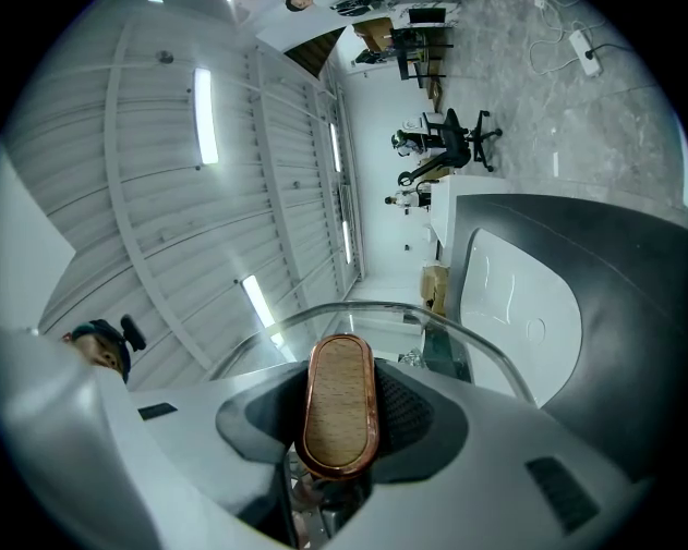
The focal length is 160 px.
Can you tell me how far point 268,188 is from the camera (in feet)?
7.346

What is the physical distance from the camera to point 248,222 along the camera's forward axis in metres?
2.025

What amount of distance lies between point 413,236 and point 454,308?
4.774 meters

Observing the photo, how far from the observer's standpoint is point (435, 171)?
5.291 ft

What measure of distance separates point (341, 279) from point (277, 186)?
119.55 inches

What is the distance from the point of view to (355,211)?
4.760 metres

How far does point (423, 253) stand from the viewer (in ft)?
16.034

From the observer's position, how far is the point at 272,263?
8.207ft

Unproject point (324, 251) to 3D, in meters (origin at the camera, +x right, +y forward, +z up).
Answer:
(-0.483, 4.014, 0.592)

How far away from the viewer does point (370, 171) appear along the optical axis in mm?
4320

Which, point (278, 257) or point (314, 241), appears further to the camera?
point (314, 241)

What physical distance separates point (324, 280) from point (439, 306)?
267.5 cm

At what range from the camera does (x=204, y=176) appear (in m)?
1.366

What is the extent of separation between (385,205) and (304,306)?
369.7 cm

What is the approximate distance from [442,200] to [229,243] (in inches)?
102.93

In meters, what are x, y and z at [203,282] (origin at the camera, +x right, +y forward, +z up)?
(-1.570, 1.505, -0.071)

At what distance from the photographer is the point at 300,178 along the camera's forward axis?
9.716 feet

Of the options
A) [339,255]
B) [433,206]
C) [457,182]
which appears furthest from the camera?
[339,255]

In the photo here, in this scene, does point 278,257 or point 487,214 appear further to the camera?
point 278,257

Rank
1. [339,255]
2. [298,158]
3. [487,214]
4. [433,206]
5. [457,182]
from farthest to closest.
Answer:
1. [339,255]
2. [298,158]
3. [433,206]
4. [457,182]
5. [487,214]

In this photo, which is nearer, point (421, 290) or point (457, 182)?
point (457, 182)

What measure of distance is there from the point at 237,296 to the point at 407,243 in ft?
15.522

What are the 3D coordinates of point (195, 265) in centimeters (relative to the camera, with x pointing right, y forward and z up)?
(-159.6, 141.7, 12.1)
